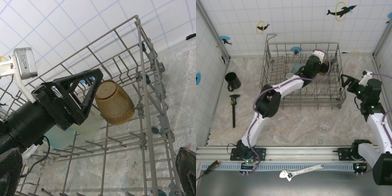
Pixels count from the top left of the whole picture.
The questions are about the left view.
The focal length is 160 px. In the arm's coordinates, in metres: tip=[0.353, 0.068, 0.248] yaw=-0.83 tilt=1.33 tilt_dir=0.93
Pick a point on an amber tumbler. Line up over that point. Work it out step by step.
Amber tumbler: at (114, 103)
Spot straight below the gripper: (151, 190)
Offset right in the picture ≈ -0.051 m
Offset up in the picture ≈ 0.171 m
Picture right, in the arm's axes = (cos(yaw), sin(yaw)) = (cos(-0.83), sin(-0.83)) = (0.675, -0.738)
Picture up, in the arm's axes = (-sin(yaw), cos(yaw)) = (0.738, 0.675)
Move = offset right × picture right + offset up × picture up = -0.051 × (0.675, -0.738) + 0.171 × (0.738, 0.675) = (0.092, 0.153) m
New position = tip + move = (0.353, 0.068) + (0.092, 0.153) = (0.445, 0.221) m
Length of the move = √(0.092² + 0.153²) = 0.179 m
Lined up to begin with (within 0.02 m)? 0.179 ≥ 0.02, so no
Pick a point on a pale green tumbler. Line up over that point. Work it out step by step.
Pale green tumbler: at (87, 127)
Spot straight below the gripper: (151, 190)
Offset right in the picture ≈ -0.153 m
Offset up in the picture ≈ 0.184 m
Picture right, in the arm's axes = (cos(yaw), sin(yaw)) = (cos(-0.83), sin(-0.83)) = (0.675, -0.738)
Picture up, in the arm's axes = (-sin(yaw), cos(yaw)) = (0.738, 0.675)
Move = offset right × picture right + offset up × picture up = -0.153 × (0.675, -0.738) + 0.184 × (0.738, 0.675) = (0.033, 0.237) m
New position = tip + move = (0.353, 0.068) + (0.033, 0.237) = (0.386, 0.305) m
Length of the move = √(0.033² + 0.237²) = 0.239 m
Lined up to begin with (within 0.02 m)? 0.239 ≥ 0.02, so no
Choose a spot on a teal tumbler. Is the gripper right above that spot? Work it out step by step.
Teal tumbler: at (57, 139)
Spot straight below the gripper: (151, 190)
Offset right in the picture ≈ -0.246 m
Offset up in the picture ≈ 0.180 m
Picture right, in the arm's axes = (cos(yaw), sin(yaw)) = (cos(-0.83), sin(-0.83)) = (0.675, -0.738)
Picture up, in the arm's axes = (-sin(yaw), cos(yaw)) = (0.738, 0.675)
Move = offset right × picture right + offset up × picture up = -0.246 × (0.675, -0.738) + 0.180 × (0.738, 0.675) = (-0.033, 0.303) m
New position = tip + move = (0.353, 0.068) + (-0.033, 0.303) = (0.320, 0.371) m
Length of the move = √((-0.033)² + 0.303²) = 0.305 m
Lined up (within 0.02 m)? 0.305 ≥ 0.02, so no
